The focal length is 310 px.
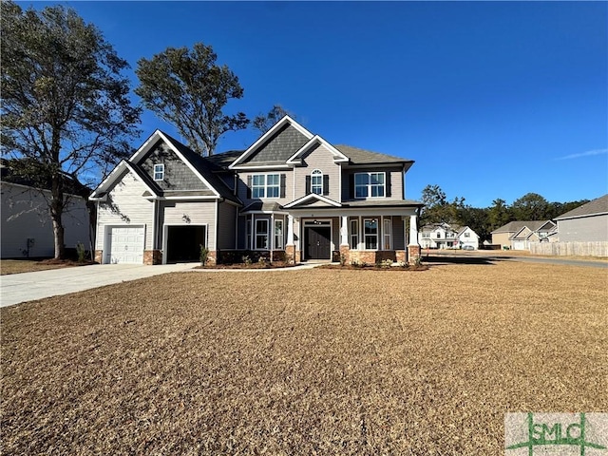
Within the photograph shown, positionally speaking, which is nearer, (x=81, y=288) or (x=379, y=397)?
(x=379, y=397)

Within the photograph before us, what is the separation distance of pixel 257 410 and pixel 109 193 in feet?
63.0

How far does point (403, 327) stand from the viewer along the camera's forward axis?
5500 mm

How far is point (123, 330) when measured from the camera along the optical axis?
5.33 metres

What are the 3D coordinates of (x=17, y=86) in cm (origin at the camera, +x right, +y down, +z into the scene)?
(-1608, -792, 1722)

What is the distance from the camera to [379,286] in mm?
9656

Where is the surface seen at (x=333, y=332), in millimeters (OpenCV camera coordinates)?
(513, 1784, 5262)

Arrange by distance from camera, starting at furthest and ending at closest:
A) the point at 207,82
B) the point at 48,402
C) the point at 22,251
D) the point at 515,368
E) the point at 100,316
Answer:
the point at 207,82 → the point at 22,251 → the point at 100,316 → the point at 515,368 → the point at 48,402

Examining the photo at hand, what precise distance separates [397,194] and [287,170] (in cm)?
732

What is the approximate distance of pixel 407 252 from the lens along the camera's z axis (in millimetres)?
17672

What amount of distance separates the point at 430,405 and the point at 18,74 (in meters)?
24.3

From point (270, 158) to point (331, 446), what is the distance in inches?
774

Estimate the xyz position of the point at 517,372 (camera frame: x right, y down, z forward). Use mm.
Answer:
(2648, 1799, 3809)

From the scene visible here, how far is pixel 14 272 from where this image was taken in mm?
13789

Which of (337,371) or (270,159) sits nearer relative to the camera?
(337,371)

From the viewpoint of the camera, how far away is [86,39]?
18.3 meters

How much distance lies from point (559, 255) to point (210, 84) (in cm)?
4281

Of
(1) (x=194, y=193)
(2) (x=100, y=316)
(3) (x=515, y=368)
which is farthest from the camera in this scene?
(1) (x=194, y=193)

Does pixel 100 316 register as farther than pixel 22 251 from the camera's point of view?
No

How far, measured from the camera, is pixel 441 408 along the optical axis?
9.98ft

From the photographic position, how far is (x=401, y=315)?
20.4 feet

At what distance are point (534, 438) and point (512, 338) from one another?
2694 millimetres

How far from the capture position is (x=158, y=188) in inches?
725
